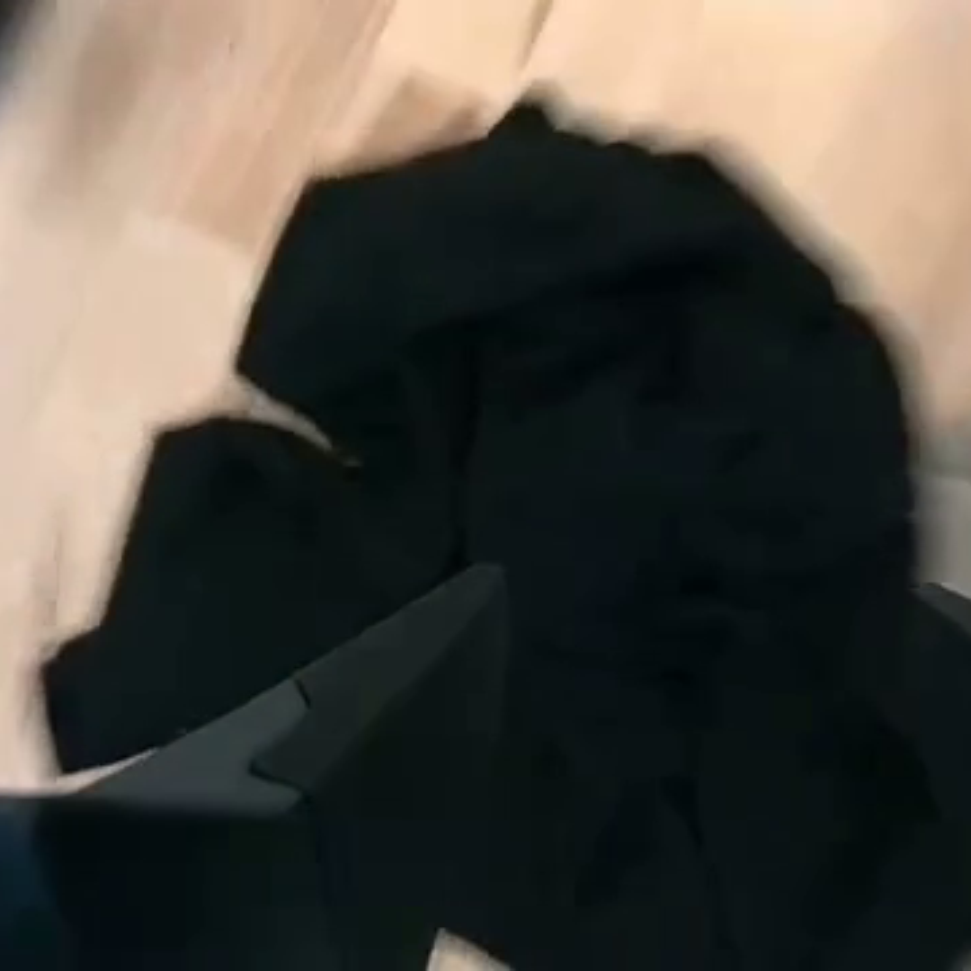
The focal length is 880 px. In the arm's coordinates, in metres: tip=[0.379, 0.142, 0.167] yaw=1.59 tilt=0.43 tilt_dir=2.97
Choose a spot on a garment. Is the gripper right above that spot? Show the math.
Garment: at (619, 462)
Where the gripper would land: (611, 584)
Gap right in the image ~ 0.002 m
Gap up in the image ~ 0.035 m
Image right, in the arm's axes = (cos(yaw), sin(yaw)) = (cos(1.59), sin(1.59)) = (-0.019, 1.000)
Image up, in the arm's axes = (-sin(yaw), cos(yaw)) = (-1.000, -0.019)
Move = gap right * image right + gap up * image up = 0.002 * (-0.019, 1.000) + 0.035 * (-1.000, -0.019) = (-0.035, 0.001) m
Goal = tip + move = (0.379, 0.142) + (-0.035, 0.001) = (0.344, 0.143) m
Length of the move = sqrt((-0.035)**2 + 0.001**2) = 0.035 m
Lined up (within 0.02 m)? 0.035 >= 0.02, so no
